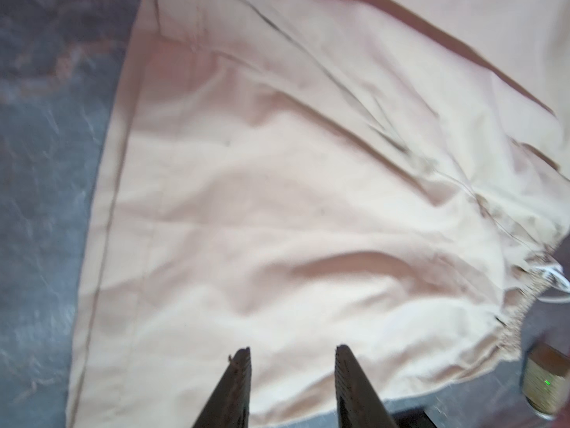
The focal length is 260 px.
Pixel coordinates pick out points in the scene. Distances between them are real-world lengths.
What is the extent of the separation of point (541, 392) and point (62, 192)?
69.4cm

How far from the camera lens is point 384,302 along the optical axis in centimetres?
26.0

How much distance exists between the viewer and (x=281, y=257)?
0.693ft

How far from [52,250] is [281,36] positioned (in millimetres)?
185

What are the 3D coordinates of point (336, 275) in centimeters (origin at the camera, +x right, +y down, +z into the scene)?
(4.7, 5.2, 23.5)

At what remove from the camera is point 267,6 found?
6.37 inches

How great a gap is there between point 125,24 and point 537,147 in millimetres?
414

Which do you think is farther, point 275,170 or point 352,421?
point 275,170

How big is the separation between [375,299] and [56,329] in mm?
248

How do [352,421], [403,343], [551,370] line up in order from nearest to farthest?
[352,421]
[403,343]
[551,370]

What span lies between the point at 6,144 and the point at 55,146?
2.0 centimetres

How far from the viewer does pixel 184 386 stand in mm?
212

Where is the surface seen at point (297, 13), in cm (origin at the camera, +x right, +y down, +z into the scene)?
(0.8, -12.1, 16.9)

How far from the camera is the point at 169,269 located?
0.183 metres

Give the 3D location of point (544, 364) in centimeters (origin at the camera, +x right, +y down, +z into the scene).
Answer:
(43.4, 23.5, 42.7)

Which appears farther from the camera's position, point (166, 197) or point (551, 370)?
point (551, 370)

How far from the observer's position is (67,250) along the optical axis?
6.36 inches

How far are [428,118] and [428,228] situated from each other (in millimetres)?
103

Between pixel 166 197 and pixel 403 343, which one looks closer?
pixel 166 197

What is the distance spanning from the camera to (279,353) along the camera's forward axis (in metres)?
0.238

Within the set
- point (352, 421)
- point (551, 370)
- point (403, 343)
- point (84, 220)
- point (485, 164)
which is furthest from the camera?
point (551, 370)

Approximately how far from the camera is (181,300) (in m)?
0.192

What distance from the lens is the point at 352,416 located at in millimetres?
70
